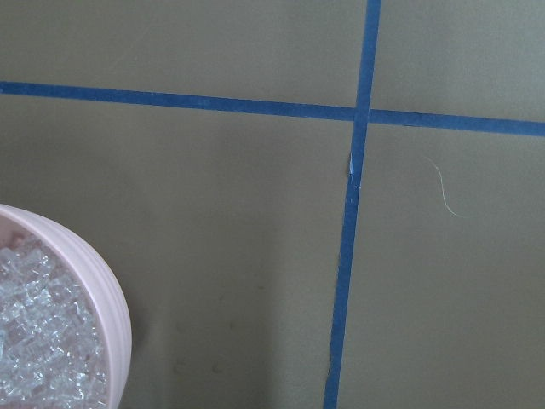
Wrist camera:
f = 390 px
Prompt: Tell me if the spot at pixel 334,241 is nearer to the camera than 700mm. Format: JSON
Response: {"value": true}

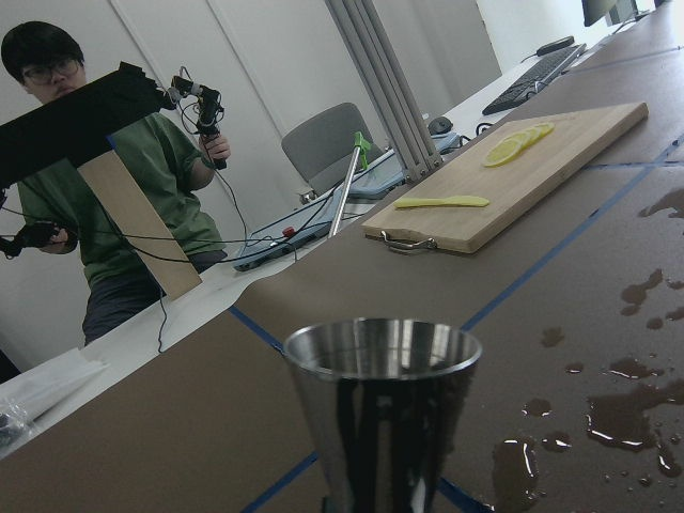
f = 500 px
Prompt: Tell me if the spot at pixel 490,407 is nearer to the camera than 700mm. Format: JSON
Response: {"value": true}

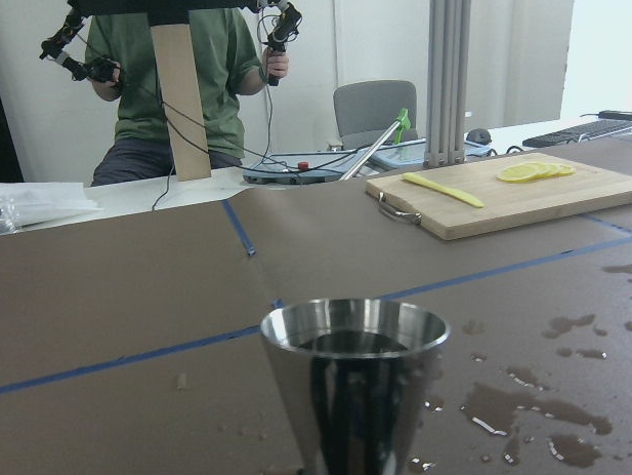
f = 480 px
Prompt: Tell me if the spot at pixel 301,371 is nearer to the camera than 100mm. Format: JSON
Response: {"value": false}

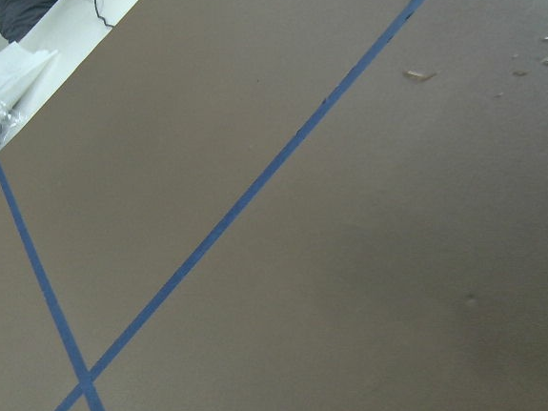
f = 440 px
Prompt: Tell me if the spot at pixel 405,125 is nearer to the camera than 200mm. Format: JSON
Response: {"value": false}

